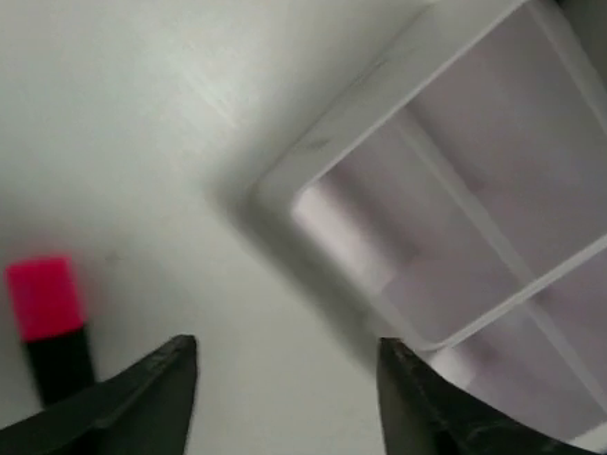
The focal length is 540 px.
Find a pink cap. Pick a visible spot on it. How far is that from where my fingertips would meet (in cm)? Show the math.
Where the fingertips would meet: at (285, 348), depth ≈ 14.9 cm
Pink cap: at (43, 289), depth ≈ 23.4 cm
Ahead = object depth - fingertip depth = 23.4 - 14.9 = 8.5 cm
Right of the fingertips ≈ -10.8 cm
Down from the fingertips ≈ -1.6 cm
Distance = √(ahead² + right² + down²) = √(8.5² + (-10.8)² + (-1.6)²) = 13.8 cm
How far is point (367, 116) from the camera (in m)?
0.203
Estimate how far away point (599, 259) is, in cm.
26.0
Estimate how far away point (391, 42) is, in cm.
27.5
